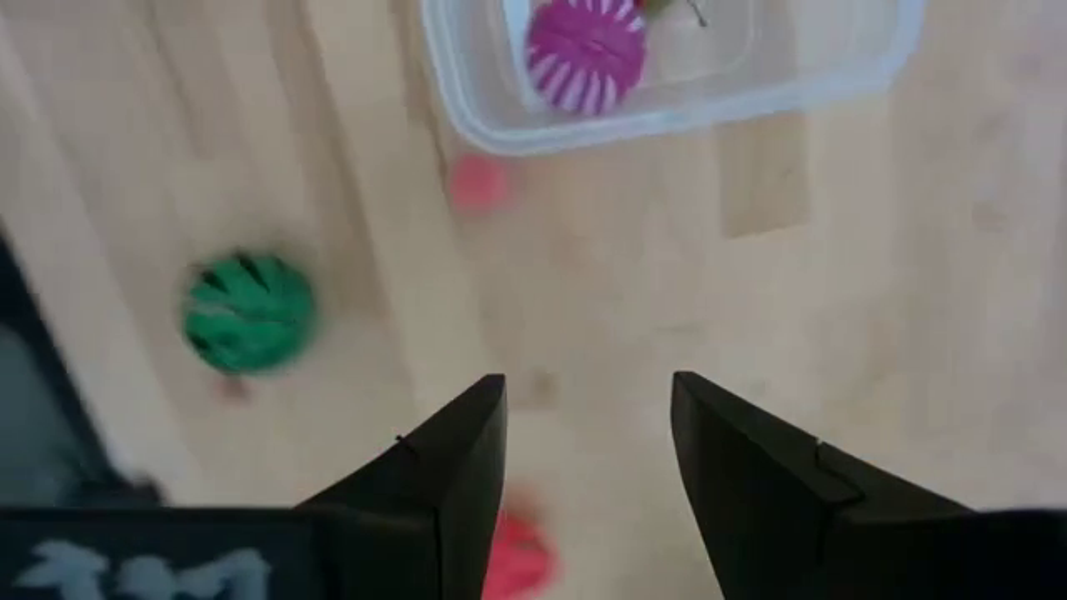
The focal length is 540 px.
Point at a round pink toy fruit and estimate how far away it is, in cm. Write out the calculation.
Position in the image: (587, 50)
Edges: (527, 58), (644, 58)
Apparent size = 644 - 527 = 117 px
Physical size: about 5.1 cm
Depth = focal length * physical size / apparent size = 540 * 5.1 / 117 = 23.5 cm
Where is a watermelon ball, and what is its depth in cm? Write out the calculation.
Position in the image: (250, 310)
Edges: (245, 253), (253, 371)
Apparent size = sqrt((253 - 245)^2 + (371 - 253)^2) = 118 px
Physical size: about 5.5 cm
Depth = focal length * physical size / apparent size = 540 * 5.5 / 118 = 25.2 cm
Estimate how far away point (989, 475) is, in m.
0.346
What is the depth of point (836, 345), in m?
0.315
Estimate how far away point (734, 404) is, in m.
0.088
